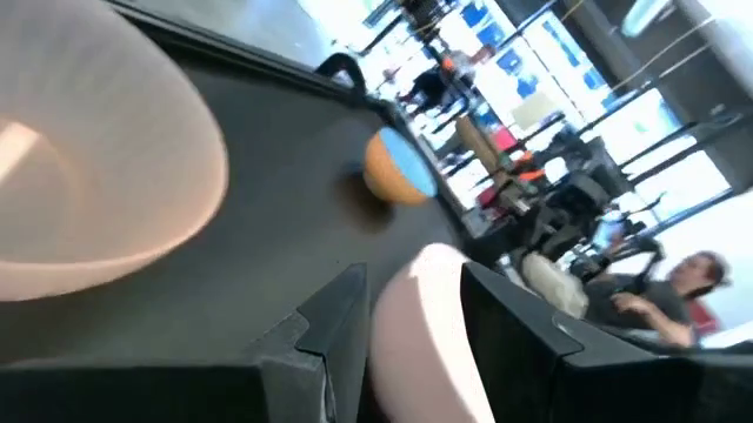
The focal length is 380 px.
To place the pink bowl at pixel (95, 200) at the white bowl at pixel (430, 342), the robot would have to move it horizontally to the right in the image.
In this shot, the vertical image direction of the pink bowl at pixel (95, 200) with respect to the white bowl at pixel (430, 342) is up.
